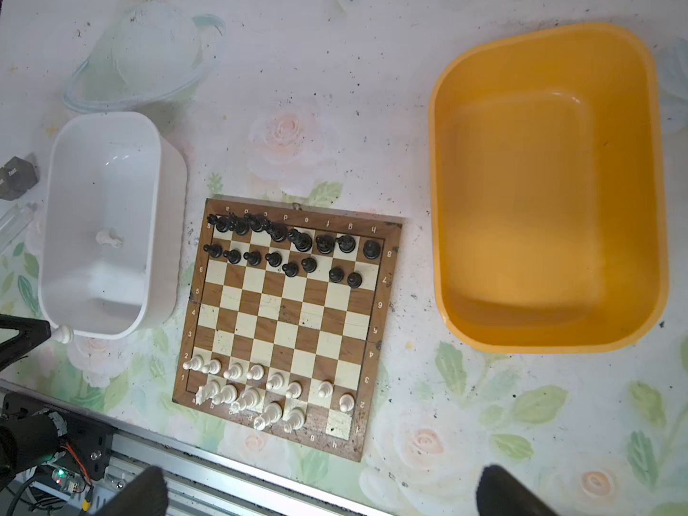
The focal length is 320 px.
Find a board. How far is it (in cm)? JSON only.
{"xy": [304, 325], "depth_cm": 35.8}
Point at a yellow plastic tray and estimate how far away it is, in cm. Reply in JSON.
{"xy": [549, 191], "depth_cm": 31.2}
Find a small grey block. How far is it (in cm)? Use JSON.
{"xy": [15, 178], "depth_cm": 47.2}
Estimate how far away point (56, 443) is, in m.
0.43
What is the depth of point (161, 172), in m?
0.36
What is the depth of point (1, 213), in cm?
50.6
